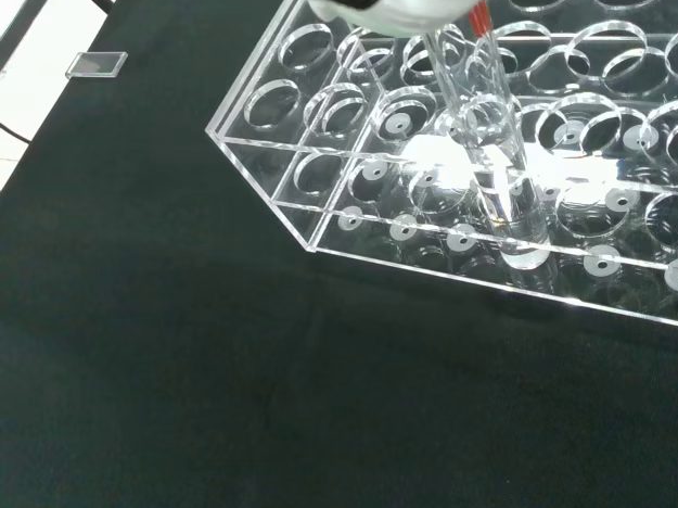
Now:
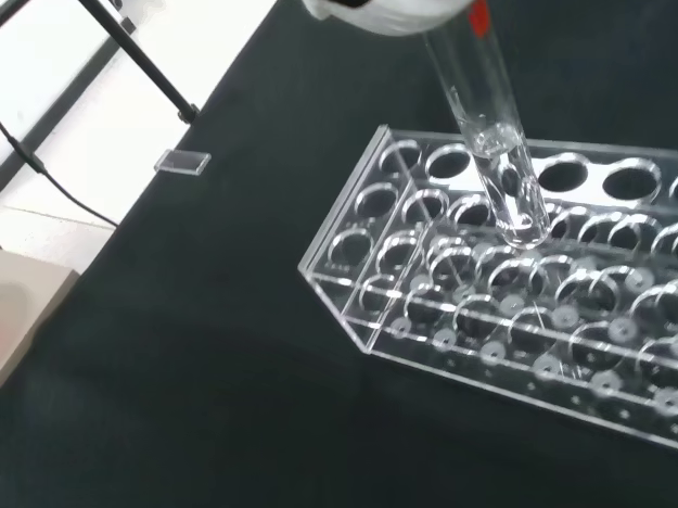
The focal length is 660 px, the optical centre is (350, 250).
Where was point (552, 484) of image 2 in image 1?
[544, 384]
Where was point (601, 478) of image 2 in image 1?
[606, 371]
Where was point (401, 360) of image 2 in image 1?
[355, 256]
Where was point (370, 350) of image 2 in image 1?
[315, 246]
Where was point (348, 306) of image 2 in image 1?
[281, 189]
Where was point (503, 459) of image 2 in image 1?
[482, 359]
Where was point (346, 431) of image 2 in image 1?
[290, 344]
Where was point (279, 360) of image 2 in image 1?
[209, 271]
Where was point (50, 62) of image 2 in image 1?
out of view
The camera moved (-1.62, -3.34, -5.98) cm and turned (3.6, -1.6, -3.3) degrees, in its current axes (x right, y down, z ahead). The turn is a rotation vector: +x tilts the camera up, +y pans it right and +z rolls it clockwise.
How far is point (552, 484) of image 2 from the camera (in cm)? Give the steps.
Match in image 1: (544, 384)
Lens distortion: small
Corrected for the turn = (544, 384) rotated by (-3.6, 1.6, 3.3) degrees = (558, 441)
Shift in y = 441 - 484 = -43 px
Pixels from centre = 441 - 250 = 191 px
Depth = (focal length * move down - pixels from centre * move ahead) / shift = (660 * (-3.34) - 191 * (-5.98)) / (-43) = (-2204.4 - (-1142.18)) / (-43) = -1062.22 / (-43) = 24.7 cm
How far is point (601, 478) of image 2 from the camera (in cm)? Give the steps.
Match in image 1: (606, 371)
Lens distortion: small
Corrected for the turn = (606, 371) rotated by (-3.6, 1.6, 3.3) degrees = (622, 432)
Shift in y = 432 - 478 = -46 px
Pixels from centre = 432 - 250 = 182 px
Depth = (focal length * move down - pixels from centre * move ahead) / shift = (660 * (-3.34) - 182 * (-5.98)) / (-46) = (-2204.4 - (-1088.36)) / (-46) = -1116.04 / (-46) = 24.3 cm
